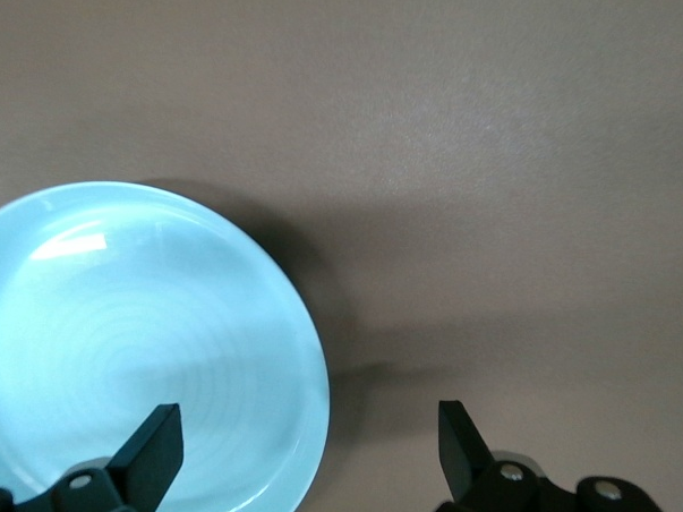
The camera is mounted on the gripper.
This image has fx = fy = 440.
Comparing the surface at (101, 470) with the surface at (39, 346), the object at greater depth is the surface at (39, 346).
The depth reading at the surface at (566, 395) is 8 inches.
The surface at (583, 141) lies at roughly 7 inches from the camera.
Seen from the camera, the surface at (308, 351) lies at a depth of 8 inches.
